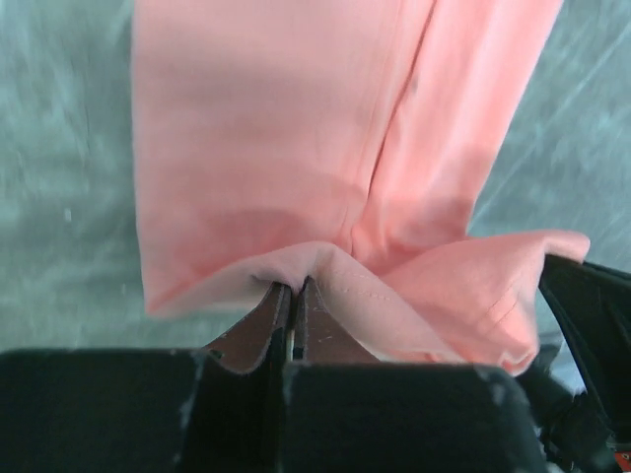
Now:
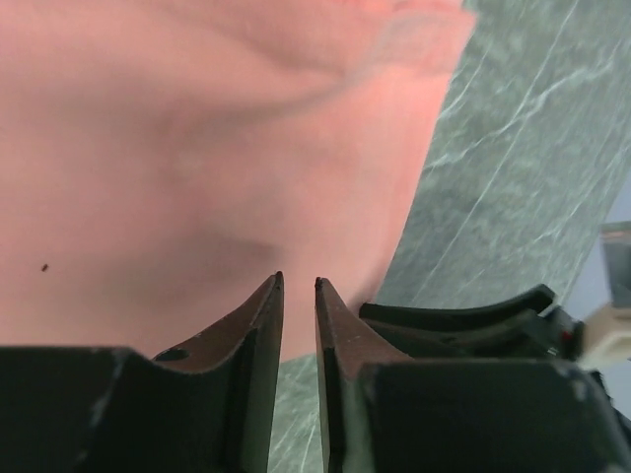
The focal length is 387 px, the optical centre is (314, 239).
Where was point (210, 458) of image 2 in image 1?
on the gripper
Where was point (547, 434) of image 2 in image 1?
on the gripper
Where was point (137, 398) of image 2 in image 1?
on the gripper
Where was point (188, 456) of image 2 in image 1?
on the gripper
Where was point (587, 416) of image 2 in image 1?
on the gripper
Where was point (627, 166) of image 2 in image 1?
out of view
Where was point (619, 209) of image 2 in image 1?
out of view
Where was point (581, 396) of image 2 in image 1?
on the gripper
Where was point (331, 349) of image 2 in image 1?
on the gripper
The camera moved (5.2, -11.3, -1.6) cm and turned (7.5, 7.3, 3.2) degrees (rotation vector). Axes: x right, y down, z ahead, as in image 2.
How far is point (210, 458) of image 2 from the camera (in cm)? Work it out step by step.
Same point in image 1: it moves with the camera, so can't triangulate
Depth by eye ≈ 6.0 cm
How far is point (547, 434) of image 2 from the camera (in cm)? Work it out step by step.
Same point in image 1: it moves with the camera, so can't triangulate
Depth by eye ≈ 3.0 cm
